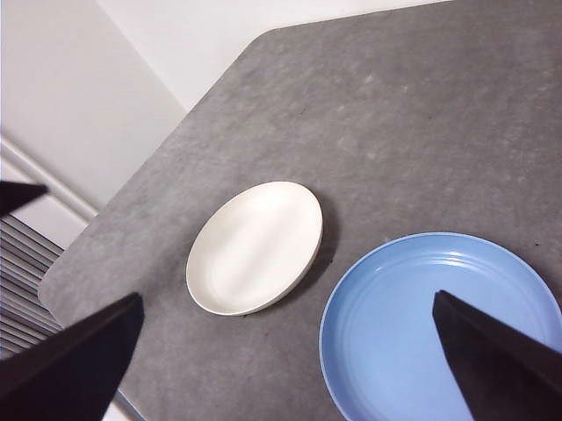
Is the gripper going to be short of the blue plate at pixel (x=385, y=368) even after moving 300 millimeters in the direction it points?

Nope.

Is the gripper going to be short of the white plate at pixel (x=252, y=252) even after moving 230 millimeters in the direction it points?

Yep.

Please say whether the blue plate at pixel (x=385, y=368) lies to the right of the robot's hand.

Yep.

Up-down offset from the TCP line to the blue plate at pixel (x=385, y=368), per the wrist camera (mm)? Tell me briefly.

Jog 189 millimeters down.

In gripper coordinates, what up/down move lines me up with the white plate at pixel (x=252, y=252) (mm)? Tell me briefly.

It's 169 millimeters down in the gripper's frame.

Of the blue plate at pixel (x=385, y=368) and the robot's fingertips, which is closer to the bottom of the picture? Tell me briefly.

The blue plate at pixel (x=385, y=368) is nearer the bottom of the picture than the robot's fingertips.

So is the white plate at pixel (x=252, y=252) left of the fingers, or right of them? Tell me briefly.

Hmm, left.

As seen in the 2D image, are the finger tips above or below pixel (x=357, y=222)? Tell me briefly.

The finger tips appear below pixel (x=357, y=222) in the 2D image.

